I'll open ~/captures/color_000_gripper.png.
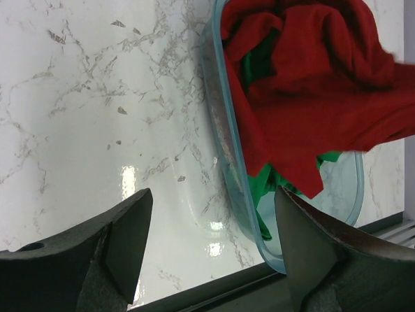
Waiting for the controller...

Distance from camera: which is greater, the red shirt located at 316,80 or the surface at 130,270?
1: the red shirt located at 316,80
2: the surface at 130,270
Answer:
1
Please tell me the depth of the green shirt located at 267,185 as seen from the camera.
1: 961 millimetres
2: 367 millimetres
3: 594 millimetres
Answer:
2
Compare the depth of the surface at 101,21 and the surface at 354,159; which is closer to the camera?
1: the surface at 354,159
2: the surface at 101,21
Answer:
2
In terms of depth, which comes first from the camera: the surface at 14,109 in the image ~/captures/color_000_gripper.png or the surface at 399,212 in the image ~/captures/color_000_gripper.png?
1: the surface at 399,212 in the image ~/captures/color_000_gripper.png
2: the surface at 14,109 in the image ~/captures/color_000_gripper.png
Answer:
2
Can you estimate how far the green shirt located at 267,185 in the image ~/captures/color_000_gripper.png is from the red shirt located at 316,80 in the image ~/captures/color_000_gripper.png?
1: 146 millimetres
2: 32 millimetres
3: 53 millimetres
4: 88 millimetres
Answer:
1
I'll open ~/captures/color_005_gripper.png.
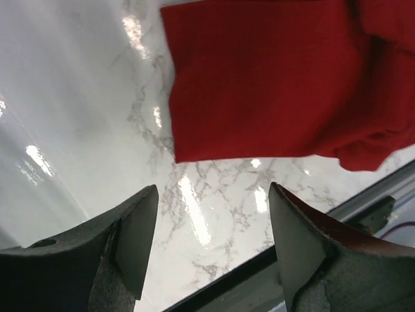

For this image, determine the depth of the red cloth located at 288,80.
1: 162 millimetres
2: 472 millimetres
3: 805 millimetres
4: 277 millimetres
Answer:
1
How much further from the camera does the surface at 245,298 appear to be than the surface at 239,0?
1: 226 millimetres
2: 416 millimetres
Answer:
1
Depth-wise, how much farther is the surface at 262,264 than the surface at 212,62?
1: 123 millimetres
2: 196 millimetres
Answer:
2
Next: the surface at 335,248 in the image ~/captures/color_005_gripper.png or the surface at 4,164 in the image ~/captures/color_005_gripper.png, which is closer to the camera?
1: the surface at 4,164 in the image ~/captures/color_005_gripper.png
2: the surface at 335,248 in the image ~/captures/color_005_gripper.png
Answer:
2
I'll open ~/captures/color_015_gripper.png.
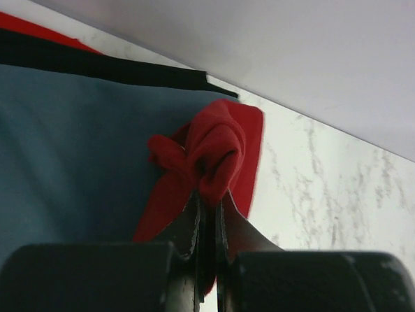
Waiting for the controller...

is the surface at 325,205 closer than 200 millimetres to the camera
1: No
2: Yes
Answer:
1
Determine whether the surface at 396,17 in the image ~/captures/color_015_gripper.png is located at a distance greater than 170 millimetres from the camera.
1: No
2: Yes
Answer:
2
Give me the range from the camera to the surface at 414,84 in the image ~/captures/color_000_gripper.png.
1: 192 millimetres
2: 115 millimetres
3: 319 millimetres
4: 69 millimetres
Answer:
3
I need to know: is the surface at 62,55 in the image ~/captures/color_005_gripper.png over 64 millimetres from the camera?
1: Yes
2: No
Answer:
1
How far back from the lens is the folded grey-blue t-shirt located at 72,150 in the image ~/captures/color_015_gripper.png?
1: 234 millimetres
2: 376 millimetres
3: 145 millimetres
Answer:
1
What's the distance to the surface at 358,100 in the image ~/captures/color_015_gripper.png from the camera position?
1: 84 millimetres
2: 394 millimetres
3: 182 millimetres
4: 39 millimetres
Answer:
2
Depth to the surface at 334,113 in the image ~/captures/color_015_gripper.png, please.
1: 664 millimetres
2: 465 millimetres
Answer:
2
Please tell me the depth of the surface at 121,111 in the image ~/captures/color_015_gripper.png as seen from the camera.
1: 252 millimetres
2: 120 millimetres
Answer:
1
